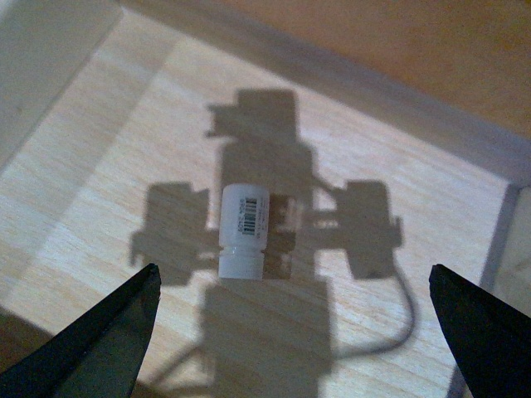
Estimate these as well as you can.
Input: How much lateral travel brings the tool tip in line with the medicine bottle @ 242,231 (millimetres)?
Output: Around 22 mm to the left.
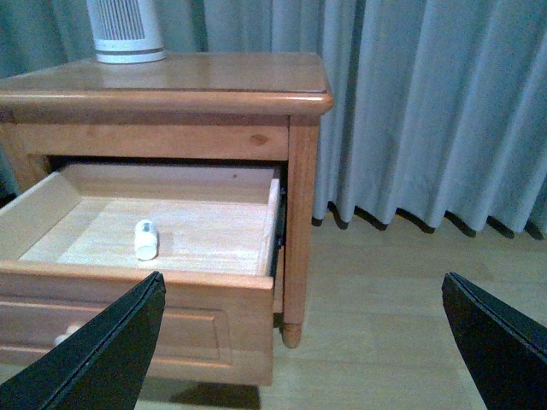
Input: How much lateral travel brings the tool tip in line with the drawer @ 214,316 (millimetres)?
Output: Around 62 mm to the left.
